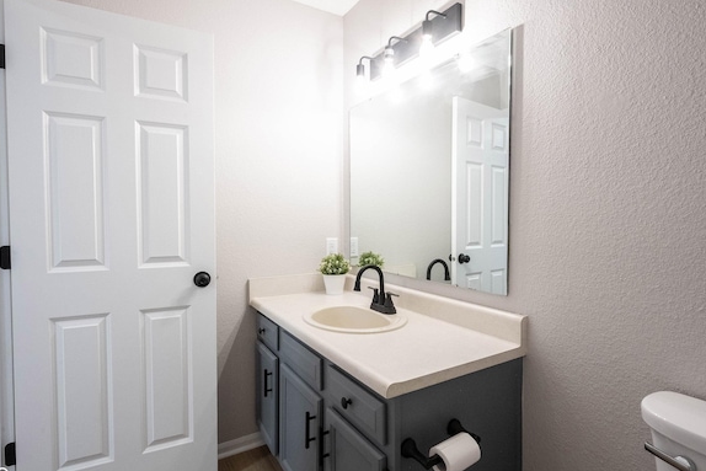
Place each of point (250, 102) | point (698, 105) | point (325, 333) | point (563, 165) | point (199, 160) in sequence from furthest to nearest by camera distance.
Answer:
point (250, 102), point (199, 160), point (325, 333), point (563, 165), point (698, 105)

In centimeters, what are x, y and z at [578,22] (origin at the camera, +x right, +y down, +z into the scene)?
(65, -62, 110)

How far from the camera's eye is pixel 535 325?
125cm

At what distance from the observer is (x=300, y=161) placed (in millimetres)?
2173

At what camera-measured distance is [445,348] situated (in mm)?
1243

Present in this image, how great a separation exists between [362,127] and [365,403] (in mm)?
1471

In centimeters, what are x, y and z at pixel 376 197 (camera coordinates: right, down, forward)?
(13, -20, 204)

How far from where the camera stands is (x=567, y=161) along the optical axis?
3.73 ft

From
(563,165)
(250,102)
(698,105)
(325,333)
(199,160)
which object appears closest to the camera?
(698,105)

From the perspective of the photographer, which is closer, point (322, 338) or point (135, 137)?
point (322, 338)

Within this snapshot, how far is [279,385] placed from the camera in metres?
1.75

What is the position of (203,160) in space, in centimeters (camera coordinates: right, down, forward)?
(-66, -33, 172)

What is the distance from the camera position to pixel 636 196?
98 cm

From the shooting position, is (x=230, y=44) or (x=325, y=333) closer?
(x=325, y=333)

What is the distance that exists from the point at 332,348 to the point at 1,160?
1375 millimetres

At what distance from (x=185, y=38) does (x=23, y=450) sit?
5.72 feet

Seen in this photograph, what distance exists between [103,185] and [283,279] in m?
0.95

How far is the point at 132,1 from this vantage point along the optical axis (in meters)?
1.76

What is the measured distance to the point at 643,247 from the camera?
972 millimetres

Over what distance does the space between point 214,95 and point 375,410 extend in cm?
164

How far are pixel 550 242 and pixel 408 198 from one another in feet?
2.48

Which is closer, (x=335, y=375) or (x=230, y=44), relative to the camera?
(x=335, y=375)

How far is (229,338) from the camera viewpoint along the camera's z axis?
203 centimetres
